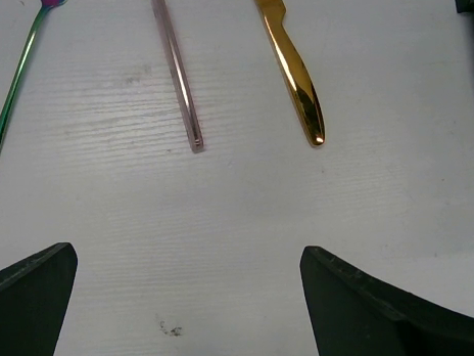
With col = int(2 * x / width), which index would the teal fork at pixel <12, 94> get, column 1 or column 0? column 0
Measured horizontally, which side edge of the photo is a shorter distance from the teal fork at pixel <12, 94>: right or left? left
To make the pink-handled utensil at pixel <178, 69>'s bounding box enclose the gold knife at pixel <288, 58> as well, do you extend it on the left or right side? right
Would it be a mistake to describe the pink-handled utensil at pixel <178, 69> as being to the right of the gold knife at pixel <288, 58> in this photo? yes
